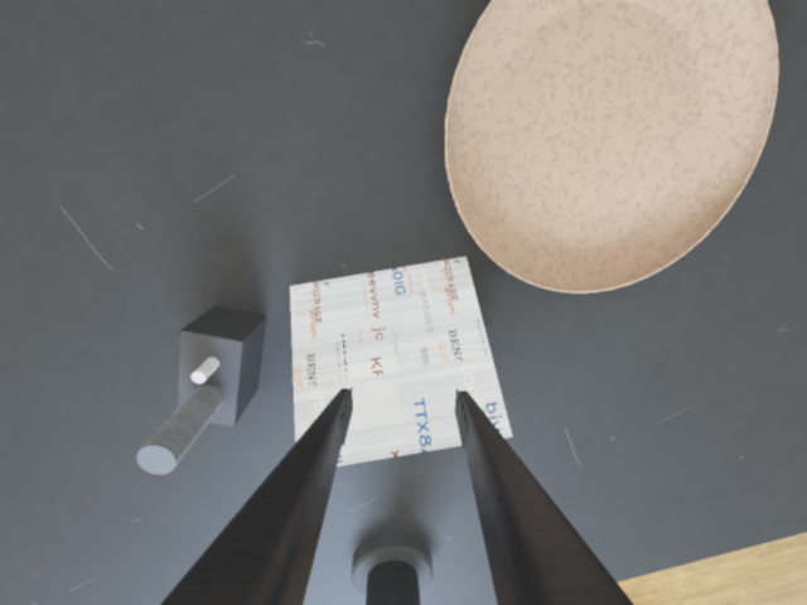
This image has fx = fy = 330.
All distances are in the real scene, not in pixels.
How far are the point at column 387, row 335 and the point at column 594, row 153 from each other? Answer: 8.1 in
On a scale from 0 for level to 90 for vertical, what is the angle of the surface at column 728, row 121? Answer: 24°
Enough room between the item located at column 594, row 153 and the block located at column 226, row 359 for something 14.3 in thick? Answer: No
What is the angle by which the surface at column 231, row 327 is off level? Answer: 90°
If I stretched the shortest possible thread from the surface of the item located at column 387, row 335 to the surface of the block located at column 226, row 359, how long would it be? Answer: 1.0 in
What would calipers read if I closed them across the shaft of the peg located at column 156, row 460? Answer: 0.8 in
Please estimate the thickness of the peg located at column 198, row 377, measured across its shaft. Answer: 0.3 in
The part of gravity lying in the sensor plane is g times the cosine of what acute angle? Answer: 71°
